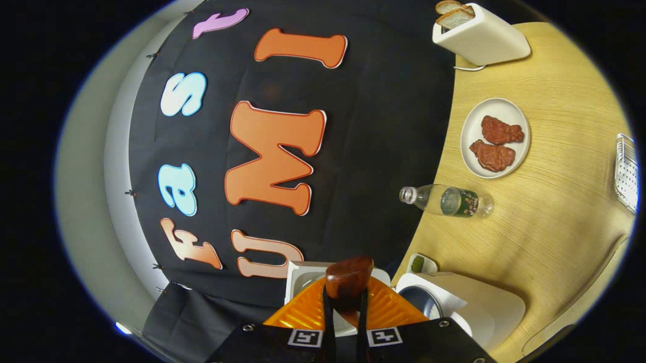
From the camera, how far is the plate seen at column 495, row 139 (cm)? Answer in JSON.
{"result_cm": 28.3}
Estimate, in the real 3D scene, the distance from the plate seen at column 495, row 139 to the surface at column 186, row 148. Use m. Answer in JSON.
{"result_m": 0.911}
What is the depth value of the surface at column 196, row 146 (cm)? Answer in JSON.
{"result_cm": 58.8}
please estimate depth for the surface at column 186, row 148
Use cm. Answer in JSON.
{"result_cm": 59.0}
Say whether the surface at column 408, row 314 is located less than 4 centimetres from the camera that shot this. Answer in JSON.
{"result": false}
